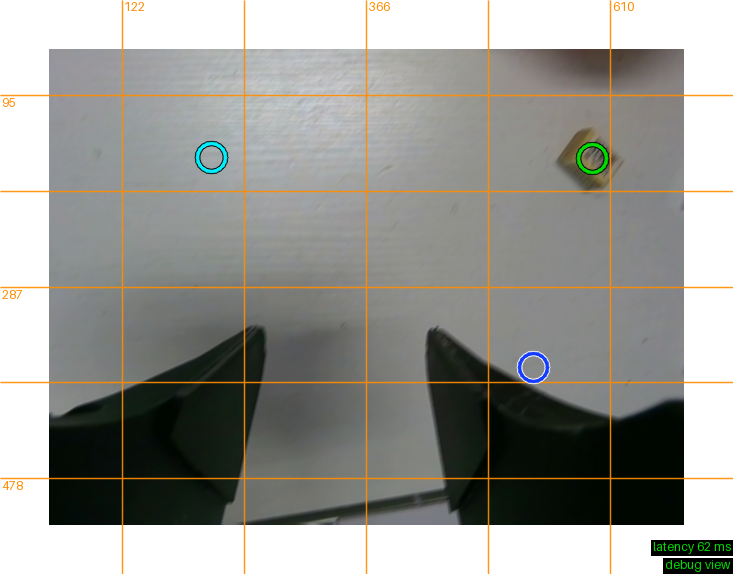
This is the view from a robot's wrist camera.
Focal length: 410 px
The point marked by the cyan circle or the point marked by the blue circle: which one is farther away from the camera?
the point marked by the blue circle

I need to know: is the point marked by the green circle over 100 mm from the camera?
yes

